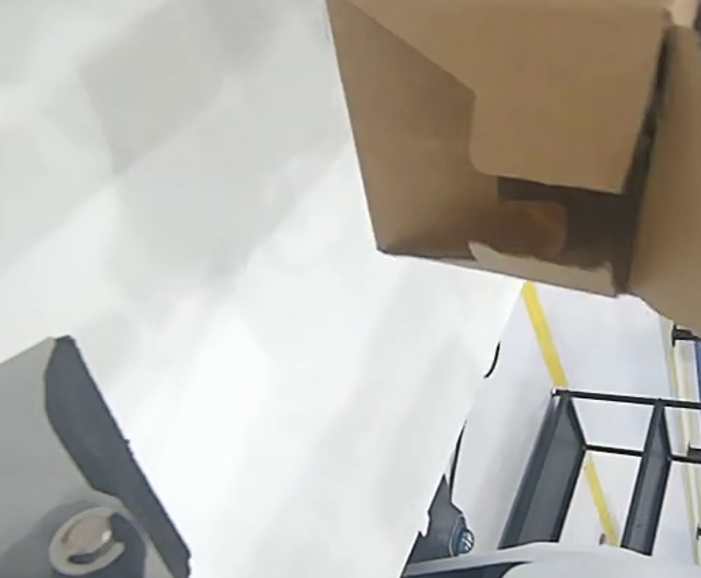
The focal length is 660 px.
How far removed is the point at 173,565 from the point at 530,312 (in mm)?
2106

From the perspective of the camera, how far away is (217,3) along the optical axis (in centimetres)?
28.7

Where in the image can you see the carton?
(519, 67)

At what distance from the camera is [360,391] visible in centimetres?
38.2

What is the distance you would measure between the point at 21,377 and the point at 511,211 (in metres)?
0.131

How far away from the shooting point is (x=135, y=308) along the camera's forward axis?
0.257m

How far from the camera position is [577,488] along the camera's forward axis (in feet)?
8.113

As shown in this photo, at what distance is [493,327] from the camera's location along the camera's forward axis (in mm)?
542

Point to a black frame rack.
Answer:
(617, 475)

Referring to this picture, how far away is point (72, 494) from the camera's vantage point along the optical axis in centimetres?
9.2

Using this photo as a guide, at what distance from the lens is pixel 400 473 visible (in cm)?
42.6

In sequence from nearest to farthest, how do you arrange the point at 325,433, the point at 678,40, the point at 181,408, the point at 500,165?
the point at 678,40 < the point at 500,165 < the point at 181,408 < the point at 325,433

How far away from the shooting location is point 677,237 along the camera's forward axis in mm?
143

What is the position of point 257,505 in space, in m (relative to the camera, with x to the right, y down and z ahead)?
(-0.044, 0.103, 0.313)

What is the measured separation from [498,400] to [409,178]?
71.69 inches

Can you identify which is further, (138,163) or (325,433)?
(325,433)

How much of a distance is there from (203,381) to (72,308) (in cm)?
6.6

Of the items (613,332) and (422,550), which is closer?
(422,550)

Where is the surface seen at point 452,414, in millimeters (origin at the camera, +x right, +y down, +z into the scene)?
(77, 95, 489)
